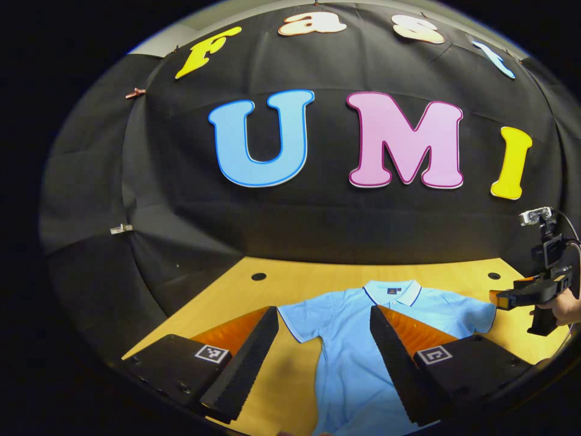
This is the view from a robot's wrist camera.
farthest of the spot at (236, 166) and the spot at (427, 288):
The spot at (236, 166).
the spot at (264, 283) or the spot at (200, 231) in front:
The spot at (264, 283).
nearer of the spot at (232, 267) and the spot at (380, 218):
The spot at (380, 218).
the spot at (169, 297) z distance from camera:
597 mm.
3D dist the spot at (427, 288) to the spot at (264, 283):
493 mm.
est. distance the spot at (236, 166) to the spot at (380, 218):
467 mm.
real distance the spot at (200, 231) to the spot at (232, 267):
205 mm.
